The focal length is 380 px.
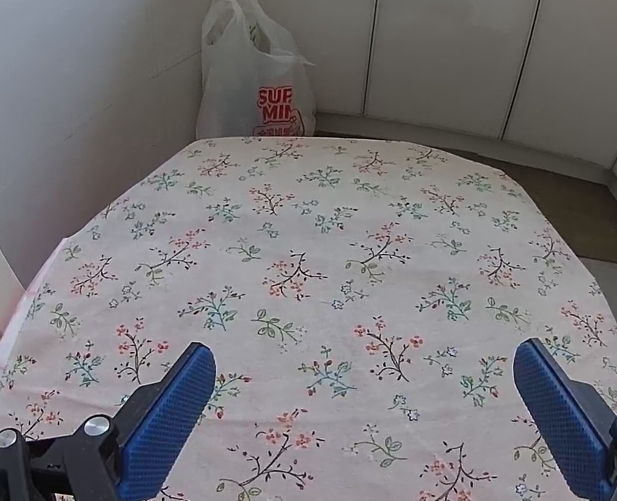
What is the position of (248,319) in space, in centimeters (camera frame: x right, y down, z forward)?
(-4.9, 5.6, 29.9)

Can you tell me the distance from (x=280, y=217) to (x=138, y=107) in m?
0.456

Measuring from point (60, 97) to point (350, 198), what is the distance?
1.504 feet

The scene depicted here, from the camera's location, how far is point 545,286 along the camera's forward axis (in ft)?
1.042

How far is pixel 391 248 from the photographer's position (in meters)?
0.357

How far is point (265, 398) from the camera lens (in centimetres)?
24.9

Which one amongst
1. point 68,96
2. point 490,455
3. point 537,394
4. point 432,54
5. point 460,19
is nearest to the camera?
point 537,394

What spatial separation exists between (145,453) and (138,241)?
33.4 centimetres

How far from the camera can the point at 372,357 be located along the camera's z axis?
0.272m

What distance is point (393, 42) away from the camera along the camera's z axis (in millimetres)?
820

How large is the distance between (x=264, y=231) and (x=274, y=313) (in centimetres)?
10.2

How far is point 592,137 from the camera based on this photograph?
2.717 feet

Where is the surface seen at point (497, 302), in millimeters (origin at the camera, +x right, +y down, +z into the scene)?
(168, 48, 305)

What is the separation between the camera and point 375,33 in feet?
2.679

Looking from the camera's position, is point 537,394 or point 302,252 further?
point 302,252

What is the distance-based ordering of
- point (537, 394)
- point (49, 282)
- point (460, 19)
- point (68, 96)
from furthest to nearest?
point (460, 19) > point (68, 96) > point (49, 282) > point (537, 394)

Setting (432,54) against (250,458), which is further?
(432,54)

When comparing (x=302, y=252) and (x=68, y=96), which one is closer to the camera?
(x=302, y=252)

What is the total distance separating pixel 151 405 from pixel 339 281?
0.841 feet

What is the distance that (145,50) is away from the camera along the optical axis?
59.9 centimetres

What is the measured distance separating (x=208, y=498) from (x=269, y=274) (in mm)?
197

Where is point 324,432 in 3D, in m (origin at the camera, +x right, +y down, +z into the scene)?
(0.008, 0.121, 0.231)

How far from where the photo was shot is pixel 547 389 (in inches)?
3.16
